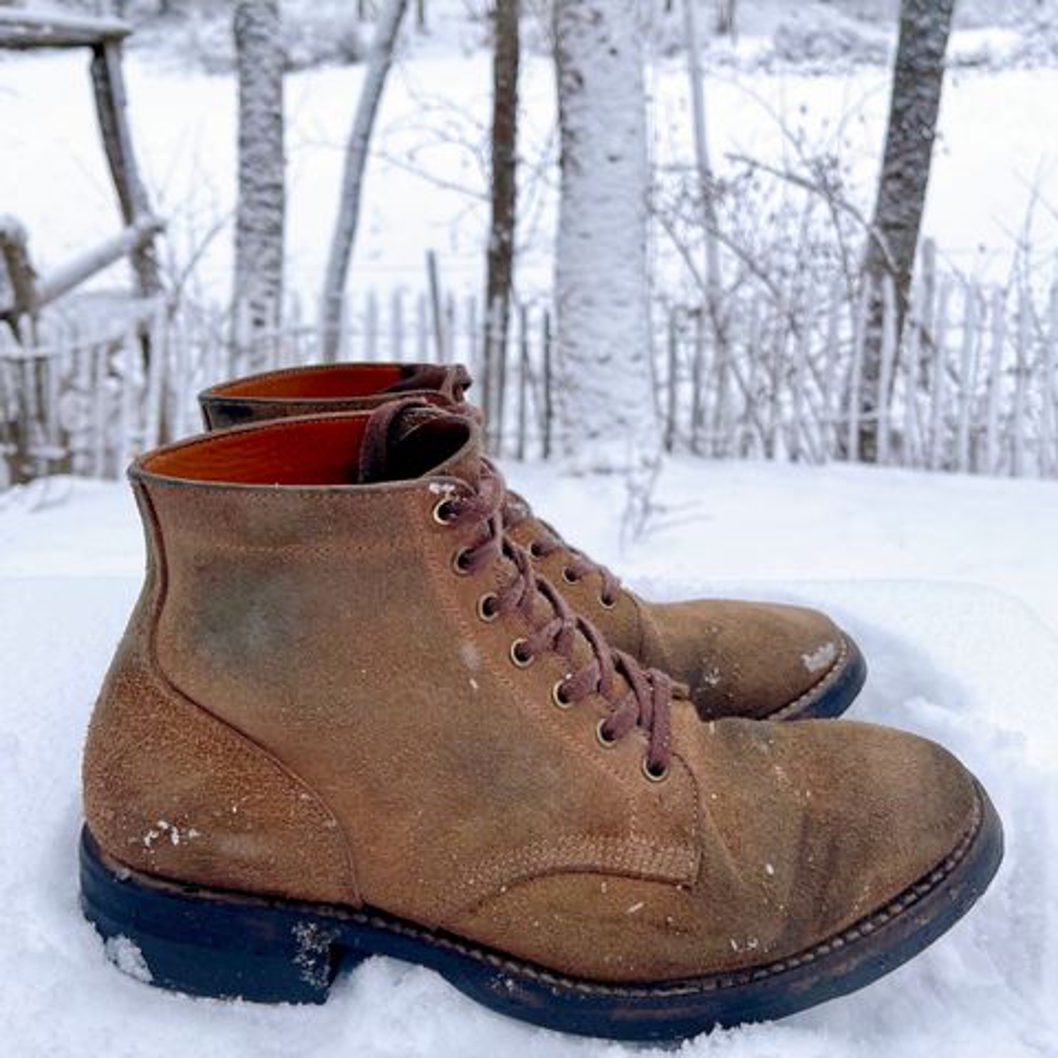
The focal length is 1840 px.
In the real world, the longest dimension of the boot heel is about 0.086 m.
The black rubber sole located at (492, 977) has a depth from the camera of 0.591 m.
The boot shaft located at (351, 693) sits 0.584 m from the camera.
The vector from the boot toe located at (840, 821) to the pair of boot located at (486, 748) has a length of 0.122 m.
